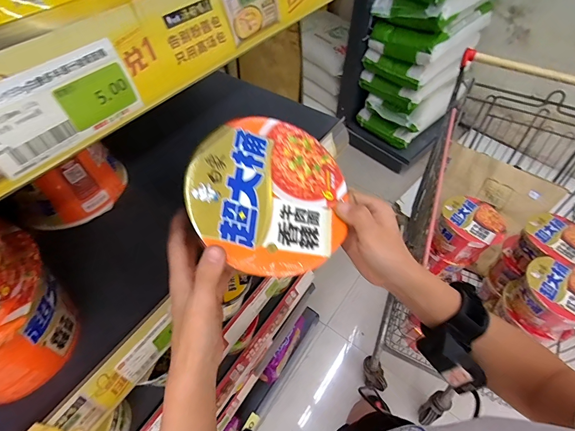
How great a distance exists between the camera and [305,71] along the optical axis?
6.721 feet

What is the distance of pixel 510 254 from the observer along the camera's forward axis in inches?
31.86

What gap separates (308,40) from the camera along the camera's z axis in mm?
2011

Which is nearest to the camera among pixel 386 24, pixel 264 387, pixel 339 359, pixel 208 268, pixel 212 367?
pixel 208 268

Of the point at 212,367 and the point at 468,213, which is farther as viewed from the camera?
the point at 468,213

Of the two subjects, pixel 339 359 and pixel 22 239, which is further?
pixel 339 359

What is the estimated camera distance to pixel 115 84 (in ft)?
0.609

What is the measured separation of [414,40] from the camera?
1459 mm

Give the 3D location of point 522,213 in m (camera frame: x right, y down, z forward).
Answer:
(0.696, -0.005, 0.948)

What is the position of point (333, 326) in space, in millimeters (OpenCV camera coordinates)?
(193, 464, 1354)

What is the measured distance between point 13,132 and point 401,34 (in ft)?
5.567

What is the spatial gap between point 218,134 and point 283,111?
399 millimetres

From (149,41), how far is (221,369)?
68.0 cm

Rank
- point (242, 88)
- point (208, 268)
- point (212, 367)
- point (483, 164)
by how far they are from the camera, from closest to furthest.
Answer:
1. point (208, 268)
2. point (212, 367)
3. point (242, 88)
4. point (483, 164)

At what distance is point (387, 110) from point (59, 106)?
71.28 inches

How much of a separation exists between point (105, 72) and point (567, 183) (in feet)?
7.992

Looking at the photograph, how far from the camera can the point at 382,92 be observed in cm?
172.9

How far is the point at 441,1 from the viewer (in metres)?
1.268

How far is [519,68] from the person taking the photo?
0.933 m

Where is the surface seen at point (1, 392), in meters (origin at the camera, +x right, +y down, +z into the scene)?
(-0.248, 0.154, 0.288)

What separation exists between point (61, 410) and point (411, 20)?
1740 mm

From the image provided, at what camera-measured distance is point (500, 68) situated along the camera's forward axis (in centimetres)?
97.6

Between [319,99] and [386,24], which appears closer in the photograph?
[386,24]
